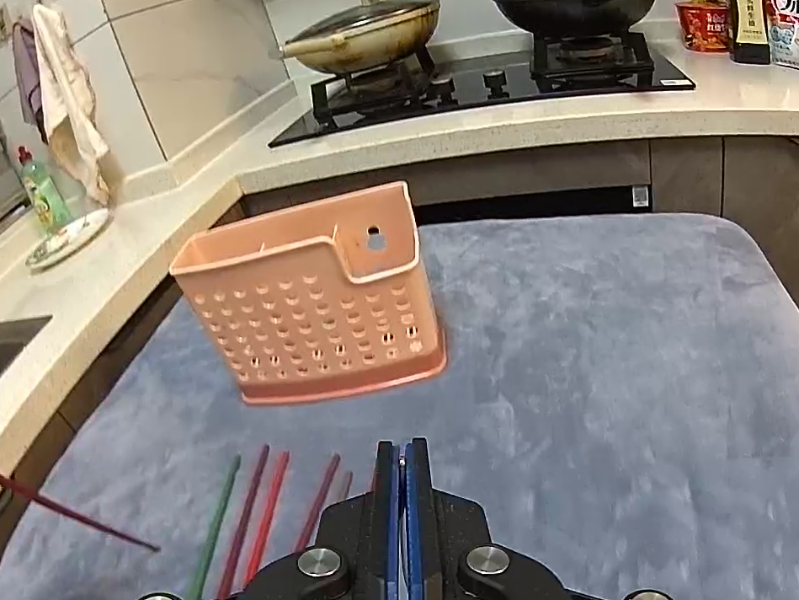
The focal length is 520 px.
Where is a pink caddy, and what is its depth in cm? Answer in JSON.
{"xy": [316, 302], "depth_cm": 37.6}
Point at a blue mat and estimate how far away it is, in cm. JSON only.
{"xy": [609, 394], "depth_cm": 36.3}
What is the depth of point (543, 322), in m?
0.443
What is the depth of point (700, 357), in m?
0.362
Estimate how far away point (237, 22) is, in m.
1.063
